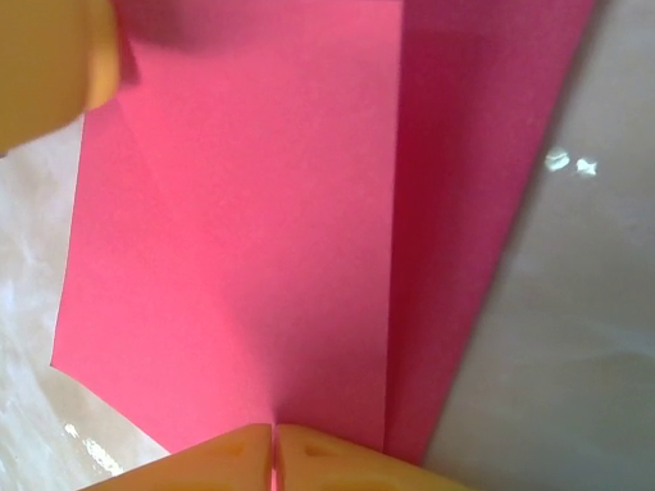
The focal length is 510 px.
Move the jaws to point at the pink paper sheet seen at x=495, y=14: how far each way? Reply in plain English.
Move 1.0 inches right and 2.9 inches up.
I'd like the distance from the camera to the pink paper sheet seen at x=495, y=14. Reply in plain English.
It's roughly 2.3 inches from the lens.
